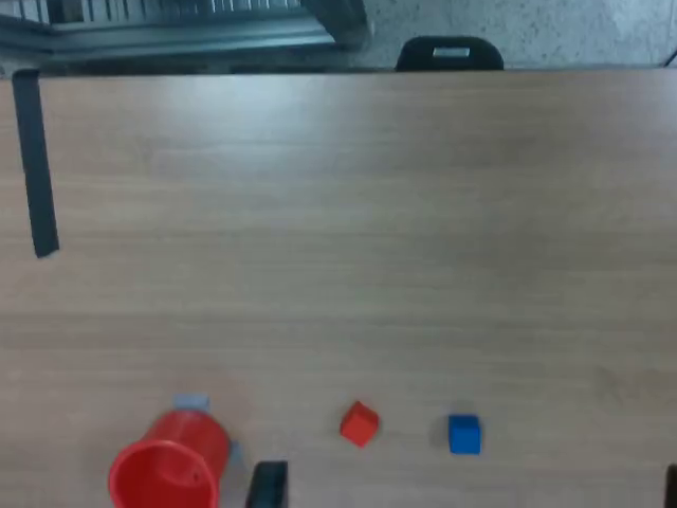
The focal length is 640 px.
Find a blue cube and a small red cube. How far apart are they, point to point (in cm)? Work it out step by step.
Blue cube: pixel (463, 425), depth ≈ 57.7 cm
Small red cube: pixel (361, 420), depth ≈ 57.6 cm
Offset in the image plane ≈ 9.1 cm
Depth offset = 57.7 - 57.6 = 0.1 cm
Distance = √(offset in the image plane² + depth offset²) = √(9.1² + 0.1²) = 9.1 cm
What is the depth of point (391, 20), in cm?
122.0
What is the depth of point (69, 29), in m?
1.10
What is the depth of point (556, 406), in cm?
58.7
